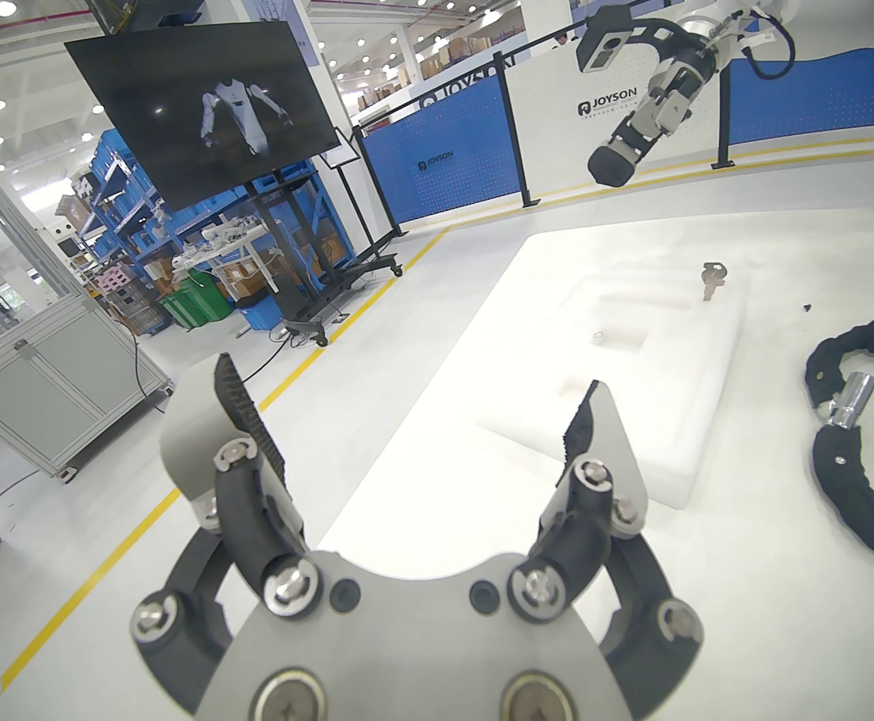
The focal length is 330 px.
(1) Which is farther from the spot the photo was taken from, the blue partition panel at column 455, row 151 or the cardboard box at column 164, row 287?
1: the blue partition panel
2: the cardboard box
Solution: 2: the cardboard box
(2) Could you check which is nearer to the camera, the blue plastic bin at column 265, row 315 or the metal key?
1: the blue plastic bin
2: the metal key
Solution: 2: the metal key
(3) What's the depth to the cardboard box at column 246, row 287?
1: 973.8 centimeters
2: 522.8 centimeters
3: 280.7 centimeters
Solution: 3: 280.7 centimeters
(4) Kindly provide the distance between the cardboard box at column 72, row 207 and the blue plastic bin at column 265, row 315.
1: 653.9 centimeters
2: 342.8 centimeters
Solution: 2: 342.8 centimeters
